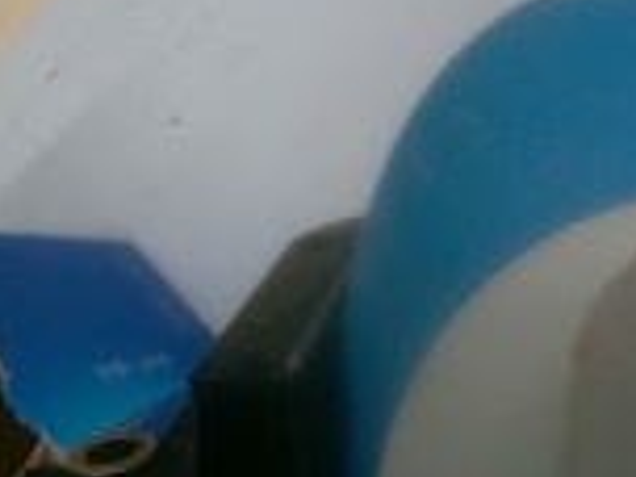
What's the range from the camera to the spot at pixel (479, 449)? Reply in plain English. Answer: It's 2.4 inches away.
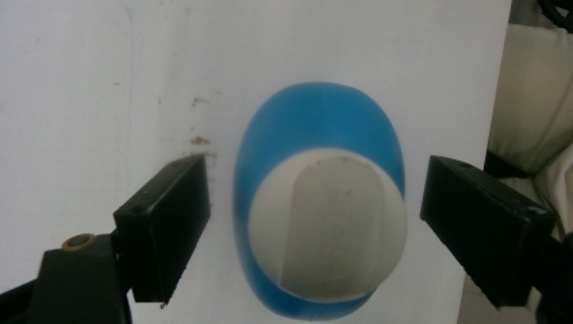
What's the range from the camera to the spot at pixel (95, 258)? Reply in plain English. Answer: It's 2.4 inches away.
